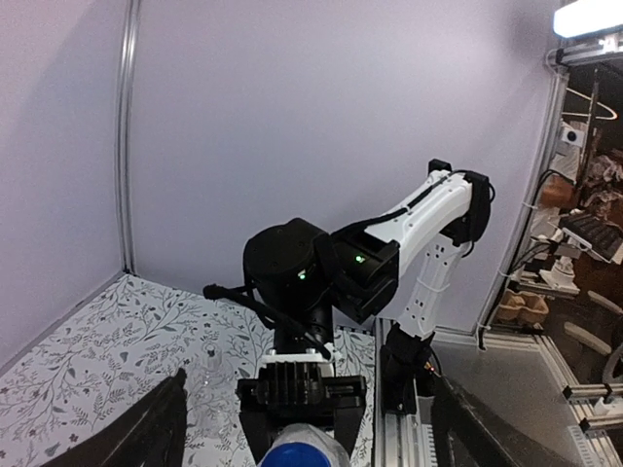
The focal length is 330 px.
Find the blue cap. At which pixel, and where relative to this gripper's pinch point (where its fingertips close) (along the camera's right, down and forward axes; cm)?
[297, 455], offset (-0.5, 4.1, 2.0)

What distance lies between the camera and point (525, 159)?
0.64 meters

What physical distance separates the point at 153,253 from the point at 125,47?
576 mm

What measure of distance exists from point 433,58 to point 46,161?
2.763ft

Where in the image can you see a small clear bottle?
(209, 375)

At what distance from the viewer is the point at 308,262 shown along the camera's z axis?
0.25 m

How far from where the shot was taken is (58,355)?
1.699 feet

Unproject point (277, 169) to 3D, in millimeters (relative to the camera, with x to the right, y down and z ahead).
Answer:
(-68, -135, 744)

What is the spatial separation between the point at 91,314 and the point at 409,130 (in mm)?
843

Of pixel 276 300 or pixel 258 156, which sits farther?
pixel 258 156

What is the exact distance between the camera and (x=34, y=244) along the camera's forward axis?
0.54 meters

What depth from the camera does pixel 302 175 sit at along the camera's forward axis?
73.9 centimetres

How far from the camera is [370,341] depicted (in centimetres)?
75.4

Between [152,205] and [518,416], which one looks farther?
[152,205]

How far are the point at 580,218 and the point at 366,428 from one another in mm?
636

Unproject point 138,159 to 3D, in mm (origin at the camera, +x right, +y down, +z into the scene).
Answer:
(-451, -187, 795)

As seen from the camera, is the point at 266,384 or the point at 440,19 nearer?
the point at 266,384

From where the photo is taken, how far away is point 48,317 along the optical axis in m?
0.59

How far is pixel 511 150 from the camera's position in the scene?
0.64m
